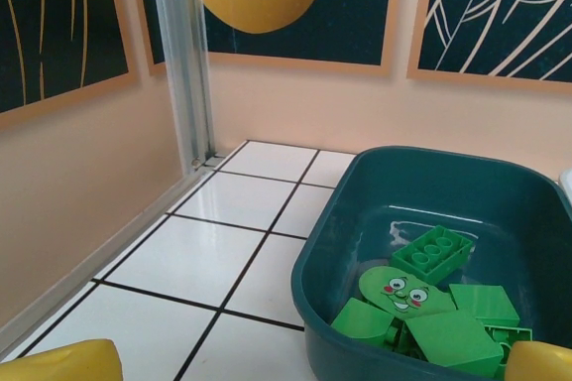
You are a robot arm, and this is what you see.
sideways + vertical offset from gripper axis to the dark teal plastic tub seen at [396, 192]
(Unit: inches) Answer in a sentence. To center the dark teal plastic tub seen at [396, 192] on the tool axis, the gripper moves 3.2 inches to the right and 2.9 inches down.
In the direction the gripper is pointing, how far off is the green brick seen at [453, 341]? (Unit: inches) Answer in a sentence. For the fingertips to be even with the green brick seen at [453, 341], the arm must advance 3.1 inches.
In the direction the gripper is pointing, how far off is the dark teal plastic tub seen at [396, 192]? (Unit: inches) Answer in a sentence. For the fingertips to be even with the dark teal plastic tub seen at [396, 192], the arm must advance 10.9 inches.
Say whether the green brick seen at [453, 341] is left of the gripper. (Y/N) N
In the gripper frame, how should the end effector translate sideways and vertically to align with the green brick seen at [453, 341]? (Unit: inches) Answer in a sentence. The in-plane displacement from the gripper axis to the green brick seen at [453, 341] amounts to 2.8 inches to the right and 2.7 inches down.
